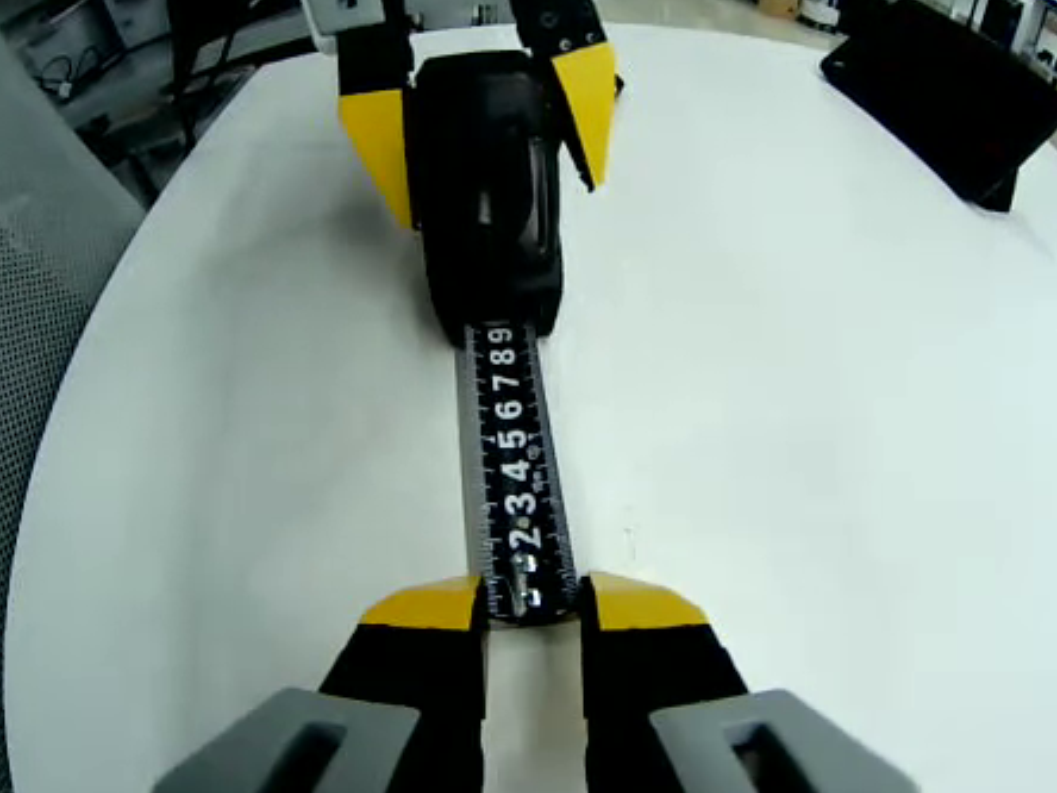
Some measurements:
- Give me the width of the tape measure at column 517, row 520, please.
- approximately 2.4 cm
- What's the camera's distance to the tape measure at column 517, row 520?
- approximately 12.7 cm
